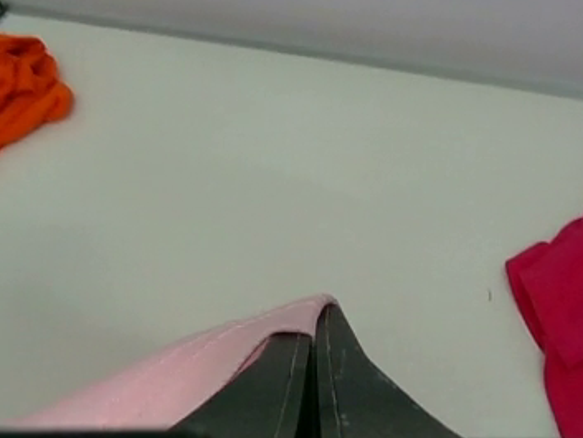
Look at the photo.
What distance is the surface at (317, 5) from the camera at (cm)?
approx. 82.5 centimeters
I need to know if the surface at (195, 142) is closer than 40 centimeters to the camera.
no
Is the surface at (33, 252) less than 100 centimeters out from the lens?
yes
